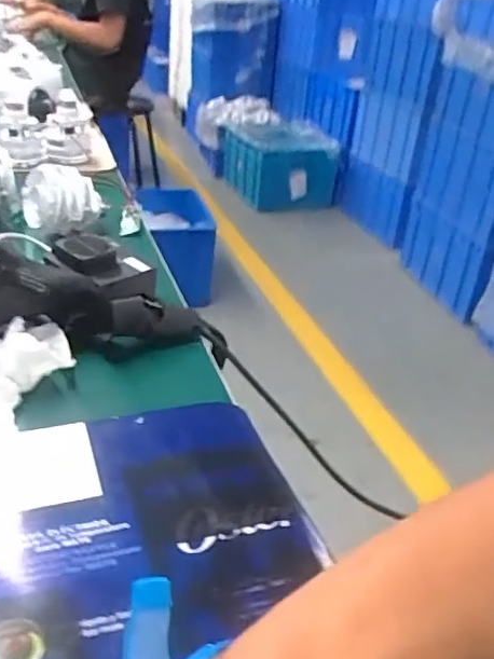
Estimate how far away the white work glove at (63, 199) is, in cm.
62.0
